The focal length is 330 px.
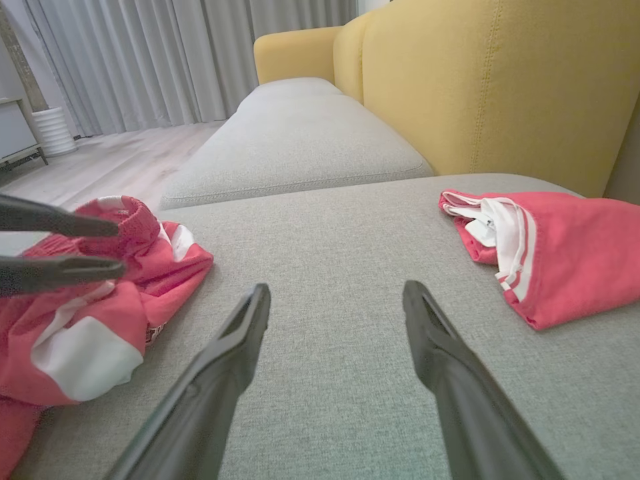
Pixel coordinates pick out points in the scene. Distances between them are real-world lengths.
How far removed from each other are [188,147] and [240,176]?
7.268 ft

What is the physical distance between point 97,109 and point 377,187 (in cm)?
406.2

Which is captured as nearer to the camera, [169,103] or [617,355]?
[617,355]

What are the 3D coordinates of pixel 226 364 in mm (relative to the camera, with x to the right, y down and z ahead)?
(-22, 29, 75)

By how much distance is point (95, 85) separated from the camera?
3.39 meters

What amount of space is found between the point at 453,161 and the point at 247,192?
1.306 ft

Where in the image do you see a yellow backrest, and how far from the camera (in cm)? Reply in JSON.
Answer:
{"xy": [491, 80], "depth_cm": 53.0}

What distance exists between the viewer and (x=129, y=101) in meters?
3.48

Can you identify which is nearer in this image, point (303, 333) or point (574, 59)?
point (303, 333)

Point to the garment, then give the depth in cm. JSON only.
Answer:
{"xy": [72, 354], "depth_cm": 16.5}

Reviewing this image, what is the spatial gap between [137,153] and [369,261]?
2.84 m

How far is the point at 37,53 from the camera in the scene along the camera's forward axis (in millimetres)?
3071

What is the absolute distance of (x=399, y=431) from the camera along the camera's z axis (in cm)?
16.0

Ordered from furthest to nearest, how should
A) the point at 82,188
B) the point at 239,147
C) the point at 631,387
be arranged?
1. the point at 82,188
2. the point at 239,147
3. the point at 631,387

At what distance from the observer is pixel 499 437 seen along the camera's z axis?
0.06 m

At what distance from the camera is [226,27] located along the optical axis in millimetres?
3253

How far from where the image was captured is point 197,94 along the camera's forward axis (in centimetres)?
348.3

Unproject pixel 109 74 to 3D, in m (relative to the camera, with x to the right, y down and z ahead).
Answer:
(-2.063, -1.623, 3.358)

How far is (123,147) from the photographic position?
9.574ft
